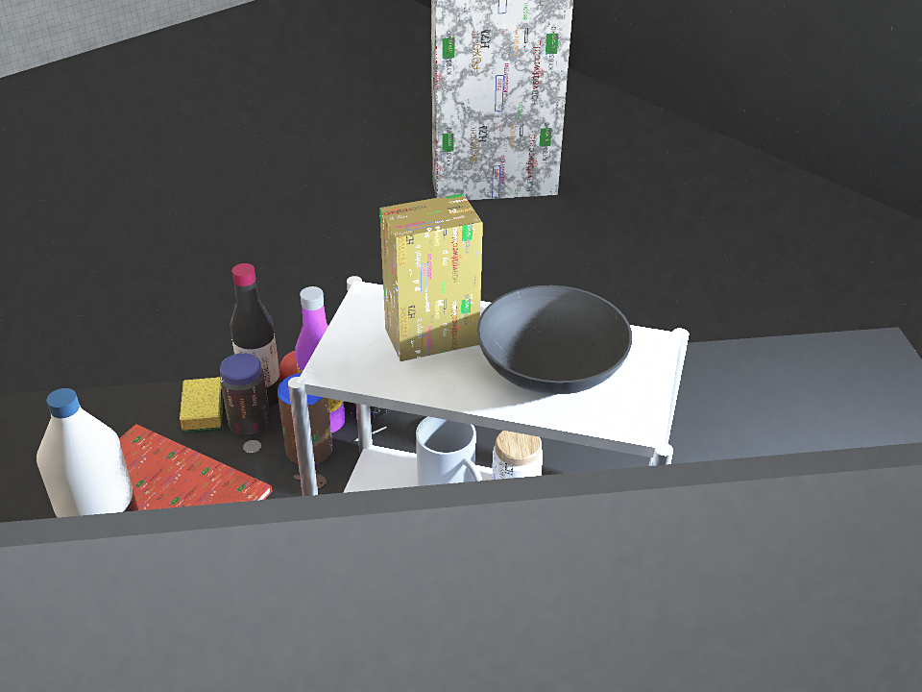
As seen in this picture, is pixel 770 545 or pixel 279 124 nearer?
pixel 770 545

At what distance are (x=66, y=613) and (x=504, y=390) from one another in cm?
56.2

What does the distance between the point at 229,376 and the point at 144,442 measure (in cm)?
16.4

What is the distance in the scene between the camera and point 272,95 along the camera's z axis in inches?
153.97

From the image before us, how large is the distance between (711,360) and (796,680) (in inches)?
33.08

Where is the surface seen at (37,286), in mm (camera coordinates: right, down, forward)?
(-1210, -169, 2969)

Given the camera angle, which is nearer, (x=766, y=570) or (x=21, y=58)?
(x=766, y=570)

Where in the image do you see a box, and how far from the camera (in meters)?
[431, 275], 1.102 meters

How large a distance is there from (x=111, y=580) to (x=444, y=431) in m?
0.751

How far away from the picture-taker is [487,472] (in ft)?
4.667

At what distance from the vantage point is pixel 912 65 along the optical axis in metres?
3.088

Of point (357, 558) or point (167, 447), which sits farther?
point (167, 447)

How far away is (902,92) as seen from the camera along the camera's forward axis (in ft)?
10.332

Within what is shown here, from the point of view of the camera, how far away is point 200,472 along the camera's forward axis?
1421mm

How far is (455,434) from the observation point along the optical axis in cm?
138.1

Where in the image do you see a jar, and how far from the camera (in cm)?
[244, 393], 143.7 cm

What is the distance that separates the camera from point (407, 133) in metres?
3.695

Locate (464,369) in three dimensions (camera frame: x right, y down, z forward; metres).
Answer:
(0.004, 0.026, 1.154)

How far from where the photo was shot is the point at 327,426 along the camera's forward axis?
1422mm
